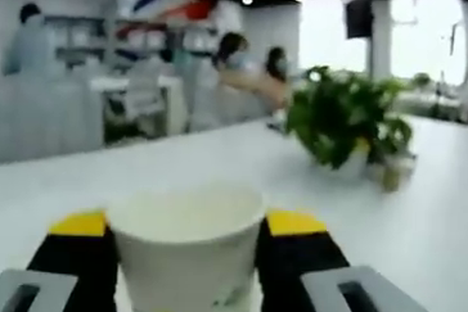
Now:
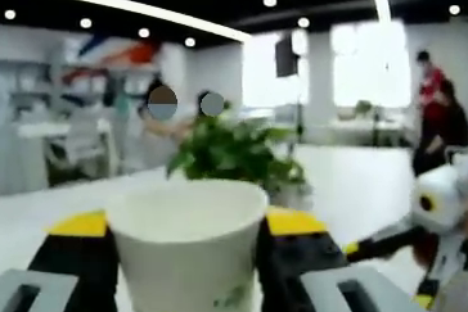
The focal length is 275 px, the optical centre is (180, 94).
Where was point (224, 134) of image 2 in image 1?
[340, 87]
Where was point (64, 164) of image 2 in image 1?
[122, 121]
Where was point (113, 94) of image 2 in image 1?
[171, 49]
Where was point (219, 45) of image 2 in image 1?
[276, 5]
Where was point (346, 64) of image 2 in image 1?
[404, 35]
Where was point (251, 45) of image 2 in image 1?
[309, 6]
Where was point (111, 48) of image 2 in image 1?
[166, 3]
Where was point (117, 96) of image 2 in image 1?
[175, 52]
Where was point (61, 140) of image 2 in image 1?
[120, 95]
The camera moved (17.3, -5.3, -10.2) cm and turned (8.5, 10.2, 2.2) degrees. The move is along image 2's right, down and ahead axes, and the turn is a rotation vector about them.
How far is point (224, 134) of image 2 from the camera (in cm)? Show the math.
Match in image 1: (340, 87)
Lens distortion: too large to triangulate
Depth by eye ~ 77.0 cm
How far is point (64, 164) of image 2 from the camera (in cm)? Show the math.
Match in image 1: (122, 121)
Lens distortion: too large to triangulate
Depth by eye ~ 257.3 cm
